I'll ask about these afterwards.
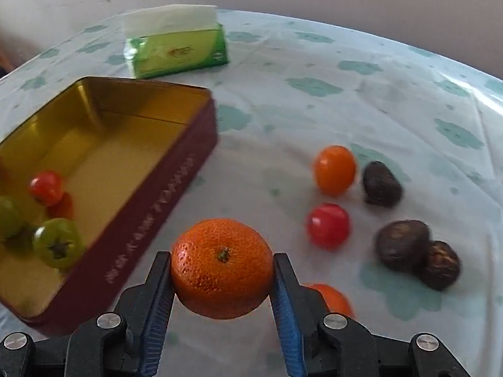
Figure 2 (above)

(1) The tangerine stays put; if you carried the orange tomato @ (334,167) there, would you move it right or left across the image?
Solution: left
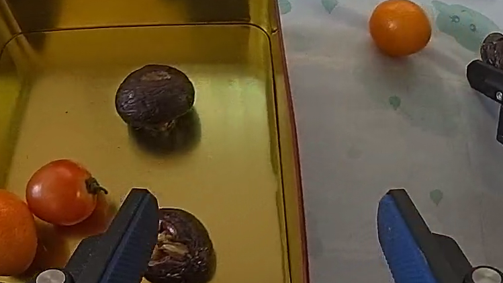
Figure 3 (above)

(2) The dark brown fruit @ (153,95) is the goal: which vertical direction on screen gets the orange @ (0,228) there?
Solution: up
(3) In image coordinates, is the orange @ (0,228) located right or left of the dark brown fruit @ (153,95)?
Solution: left
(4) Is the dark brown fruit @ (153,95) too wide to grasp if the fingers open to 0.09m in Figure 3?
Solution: no
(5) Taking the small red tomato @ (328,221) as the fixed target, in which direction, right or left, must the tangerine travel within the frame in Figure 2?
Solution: right
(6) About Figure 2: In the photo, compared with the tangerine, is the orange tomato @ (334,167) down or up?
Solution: up
